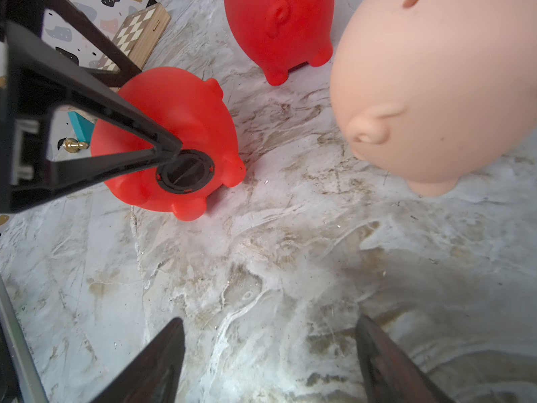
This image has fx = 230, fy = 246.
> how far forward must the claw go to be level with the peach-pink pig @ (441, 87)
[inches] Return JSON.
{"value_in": 1.2}
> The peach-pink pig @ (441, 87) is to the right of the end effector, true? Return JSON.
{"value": true}
